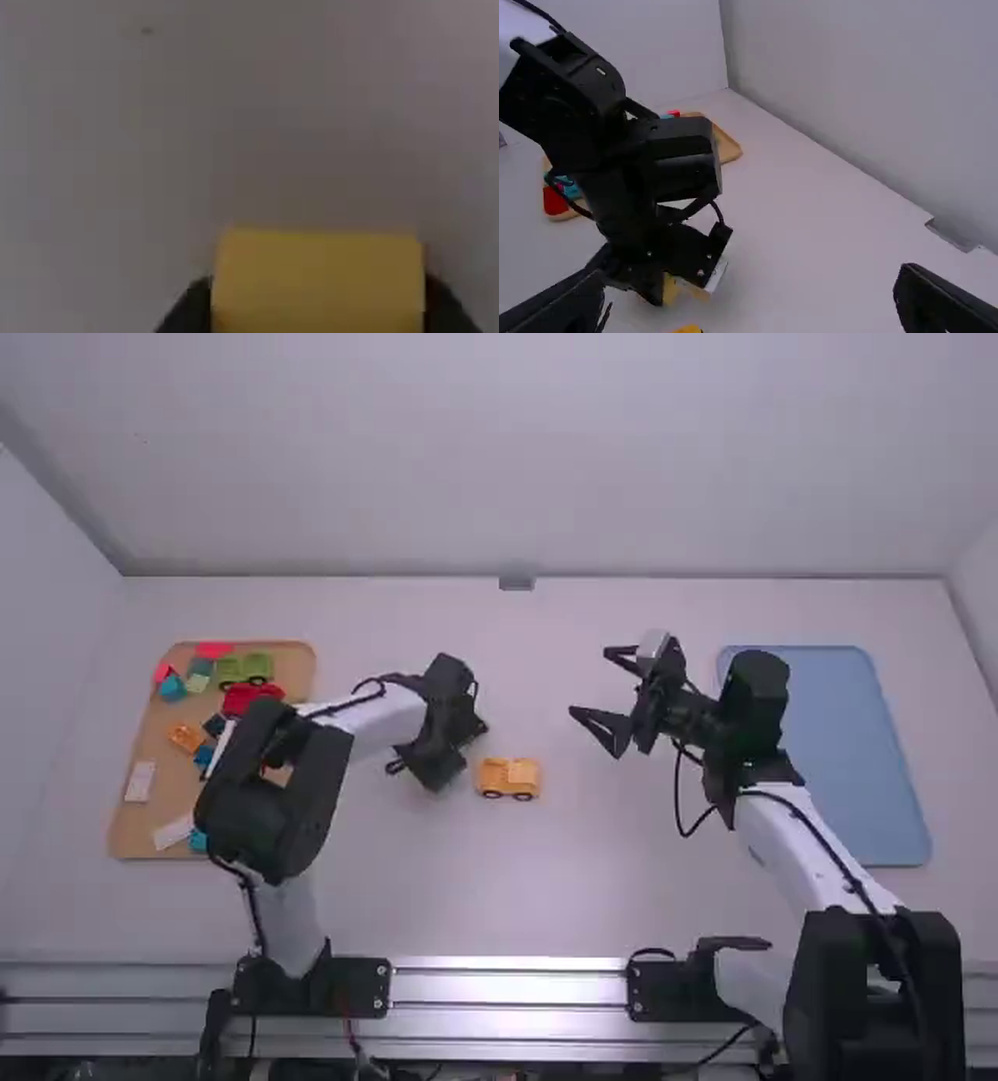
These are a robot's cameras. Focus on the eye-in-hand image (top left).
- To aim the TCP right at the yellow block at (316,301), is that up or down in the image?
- Up.
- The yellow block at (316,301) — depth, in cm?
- Around 7.8 cm.
